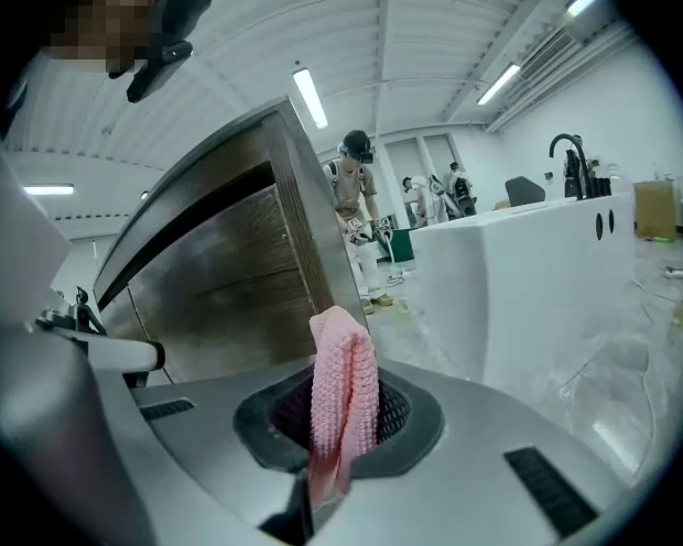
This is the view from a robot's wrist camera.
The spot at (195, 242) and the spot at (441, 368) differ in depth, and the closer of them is the spot at (195, 242).
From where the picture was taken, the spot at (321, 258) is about 5.5 inches away.
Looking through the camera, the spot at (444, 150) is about 116.5 inches away.
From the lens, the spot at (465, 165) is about 110.8 inches away.
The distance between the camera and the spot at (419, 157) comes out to 122.6 inches.
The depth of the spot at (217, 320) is 6.4 inches.
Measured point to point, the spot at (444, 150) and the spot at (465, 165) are 23.9 inches apart.
